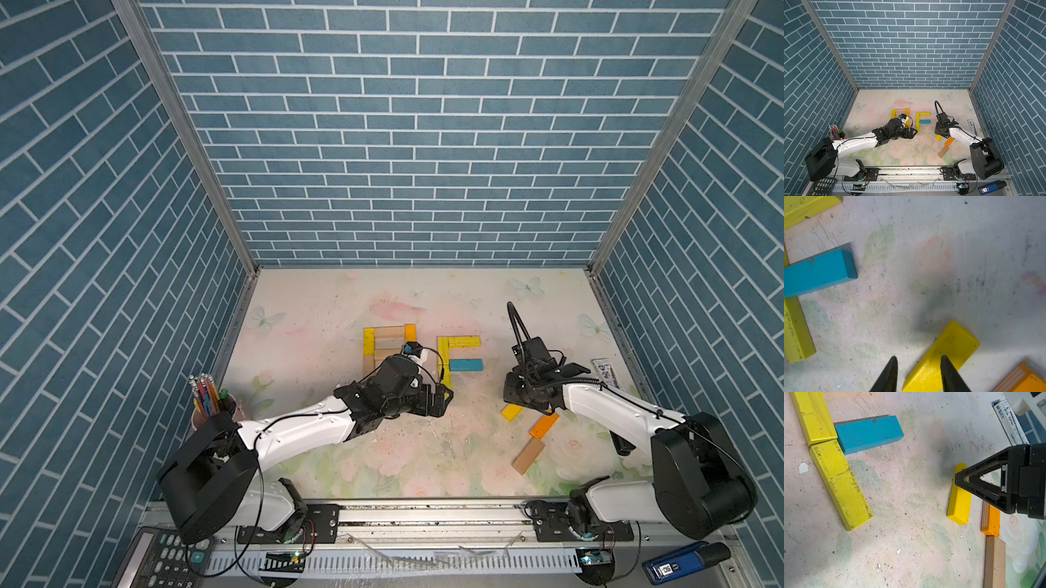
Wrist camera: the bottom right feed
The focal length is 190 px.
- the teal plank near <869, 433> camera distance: 0.22 metres
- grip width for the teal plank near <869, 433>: 0.04 metres
